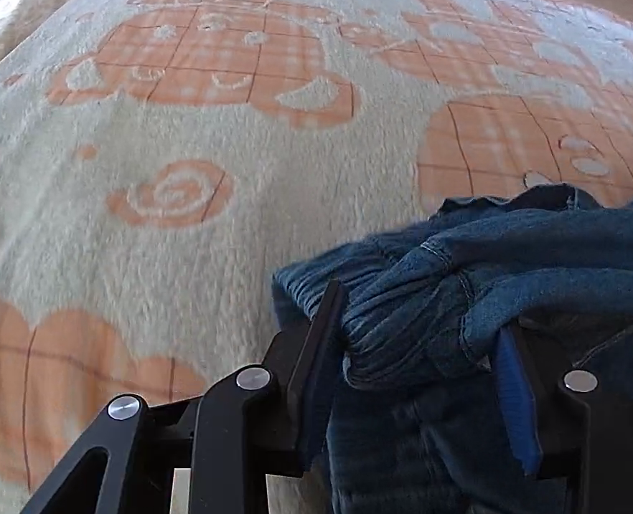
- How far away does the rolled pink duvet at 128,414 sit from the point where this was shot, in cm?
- Not in this picture.
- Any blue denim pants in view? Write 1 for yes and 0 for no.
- 1
